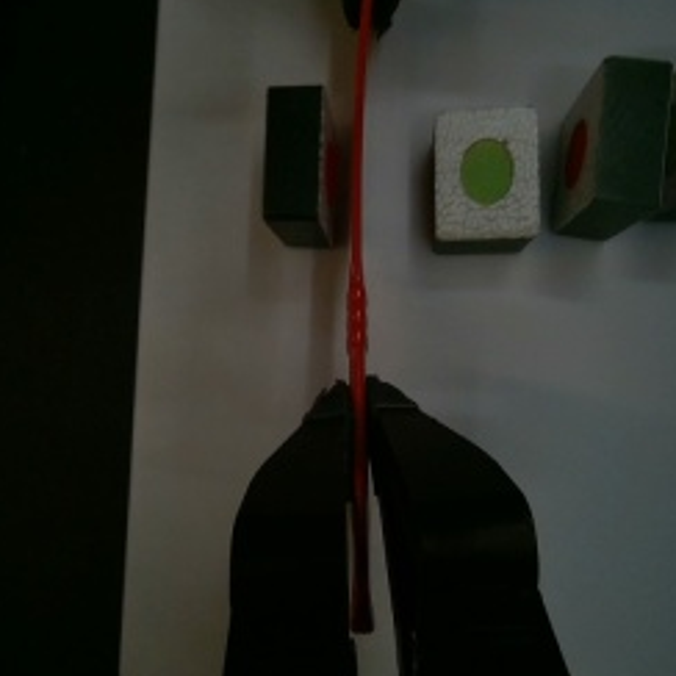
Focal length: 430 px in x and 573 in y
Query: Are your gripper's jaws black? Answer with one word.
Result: Yes
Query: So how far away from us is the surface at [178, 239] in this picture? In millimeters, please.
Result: Roughly 165 millimeters.
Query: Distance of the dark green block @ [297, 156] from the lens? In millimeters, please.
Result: That's 127 millimeters.
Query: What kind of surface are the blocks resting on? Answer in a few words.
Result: A plain white surface
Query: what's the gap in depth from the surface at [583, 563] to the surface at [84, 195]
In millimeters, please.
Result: The surface at [84, 195] sits 23 millimeters further back.
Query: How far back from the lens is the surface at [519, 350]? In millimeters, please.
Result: About 151 millimeters.
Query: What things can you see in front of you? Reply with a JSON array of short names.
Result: ["black gripper jaws", "thin red stick", "dark green block on the left", "block with a white top and a green circle", "dark green block on the right"]
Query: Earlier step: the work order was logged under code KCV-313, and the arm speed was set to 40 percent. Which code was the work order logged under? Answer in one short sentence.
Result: The work order was logged under code KCV-313.
